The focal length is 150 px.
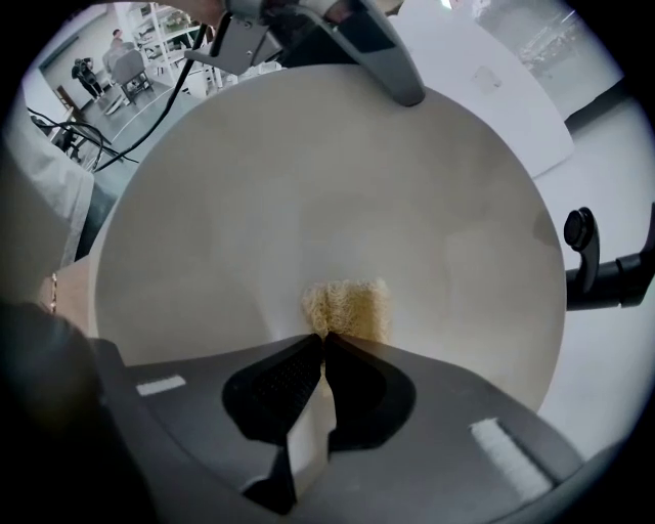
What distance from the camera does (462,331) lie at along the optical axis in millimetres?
114

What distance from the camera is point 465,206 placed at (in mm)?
122

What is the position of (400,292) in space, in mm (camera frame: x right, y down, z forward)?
(61, 27, 115)

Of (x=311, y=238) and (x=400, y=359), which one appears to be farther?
(x=311, y=238)

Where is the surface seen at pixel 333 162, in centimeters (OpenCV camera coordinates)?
(0.7, -8.2, 11.7)

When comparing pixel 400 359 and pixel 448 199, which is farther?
pixel 448 199

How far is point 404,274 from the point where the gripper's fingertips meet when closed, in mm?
83

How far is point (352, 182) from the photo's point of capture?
0.12 metres

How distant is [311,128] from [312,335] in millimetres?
177

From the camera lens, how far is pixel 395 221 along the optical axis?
0.388ft

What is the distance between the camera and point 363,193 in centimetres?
11.6

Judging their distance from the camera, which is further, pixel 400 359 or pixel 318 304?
pixel 318 304

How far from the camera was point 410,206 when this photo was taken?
0.387 ft

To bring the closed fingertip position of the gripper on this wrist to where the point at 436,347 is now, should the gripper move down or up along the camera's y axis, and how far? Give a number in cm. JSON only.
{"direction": "down", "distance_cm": 2.9}

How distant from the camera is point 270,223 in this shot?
0.11m

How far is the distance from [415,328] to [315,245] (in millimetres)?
107

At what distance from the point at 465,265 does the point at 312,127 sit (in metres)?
0.20

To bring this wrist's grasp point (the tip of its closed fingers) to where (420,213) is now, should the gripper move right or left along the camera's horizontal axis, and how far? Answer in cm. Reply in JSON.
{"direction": "right", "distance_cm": 8.9}

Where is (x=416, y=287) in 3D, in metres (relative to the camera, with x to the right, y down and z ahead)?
(0.076, 0.024, 0.116)

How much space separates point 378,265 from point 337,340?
0.06m

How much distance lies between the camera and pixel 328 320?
0.11 metres

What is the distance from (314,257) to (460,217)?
147mm

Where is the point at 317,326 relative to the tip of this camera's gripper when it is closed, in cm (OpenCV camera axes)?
(0.1, -0.2, 0.3)

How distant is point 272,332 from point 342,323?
0.05 metres

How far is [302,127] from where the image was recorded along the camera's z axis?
117 millimetres
